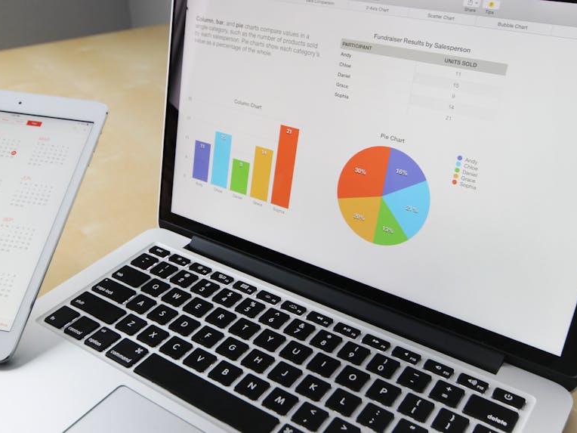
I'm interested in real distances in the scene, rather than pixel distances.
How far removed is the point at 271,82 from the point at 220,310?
213 mm

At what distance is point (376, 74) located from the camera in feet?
1.59

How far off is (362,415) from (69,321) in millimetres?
267

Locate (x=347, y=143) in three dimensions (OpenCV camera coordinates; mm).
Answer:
(50, -62, 508)

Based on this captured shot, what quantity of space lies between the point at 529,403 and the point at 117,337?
0.33m

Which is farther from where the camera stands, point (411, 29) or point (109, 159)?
point (109, 159)

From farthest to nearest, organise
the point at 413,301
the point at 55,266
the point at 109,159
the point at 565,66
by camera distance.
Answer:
the point at 109,159, the point at 55,266, the point at 413,301, the point at 565,66

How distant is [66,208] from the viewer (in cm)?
52

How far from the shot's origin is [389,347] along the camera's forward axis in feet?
1.60

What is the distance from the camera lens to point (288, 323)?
509 millimetres

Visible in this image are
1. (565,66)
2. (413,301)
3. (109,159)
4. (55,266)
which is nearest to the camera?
(565,66)

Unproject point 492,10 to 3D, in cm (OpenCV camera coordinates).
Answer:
(15, -15, 43)

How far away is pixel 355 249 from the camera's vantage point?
521mm

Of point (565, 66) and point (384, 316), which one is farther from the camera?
point (384, 316)

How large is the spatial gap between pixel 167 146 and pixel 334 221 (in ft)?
0.66

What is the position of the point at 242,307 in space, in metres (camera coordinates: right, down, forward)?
(-0.04, 0.08, 0.52)

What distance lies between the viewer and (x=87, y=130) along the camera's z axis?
1.83 ft

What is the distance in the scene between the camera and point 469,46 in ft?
1.46

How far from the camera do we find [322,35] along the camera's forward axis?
0.51 metres

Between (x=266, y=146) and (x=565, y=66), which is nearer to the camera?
(x=565, y=66)

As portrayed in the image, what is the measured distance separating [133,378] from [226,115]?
261mm

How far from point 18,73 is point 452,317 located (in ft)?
3.22

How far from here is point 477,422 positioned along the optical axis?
1.38 feet
